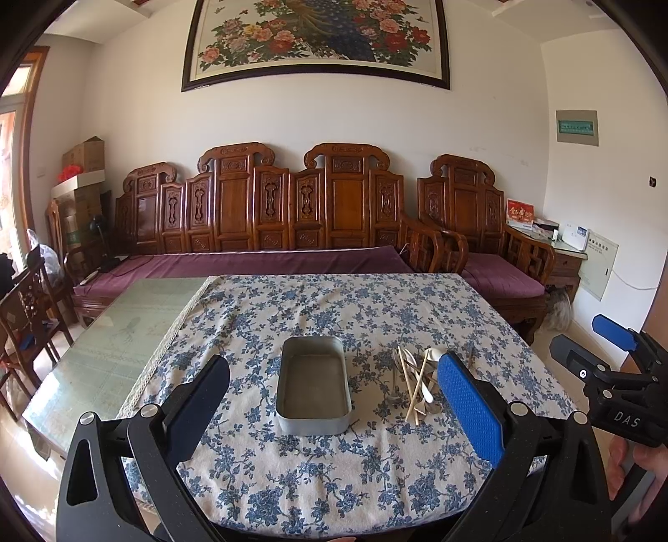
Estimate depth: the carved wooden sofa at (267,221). 150.2 centimetres
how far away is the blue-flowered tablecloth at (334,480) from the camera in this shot 30.1 centimetres
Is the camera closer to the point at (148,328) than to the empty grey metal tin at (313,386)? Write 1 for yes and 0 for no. 0
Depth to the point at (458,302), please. 77.7 centimetres
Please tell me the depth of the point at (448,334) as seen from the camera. 62.7 centimetres
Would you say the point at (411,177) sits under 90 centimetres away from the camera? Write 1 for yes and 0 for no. 0
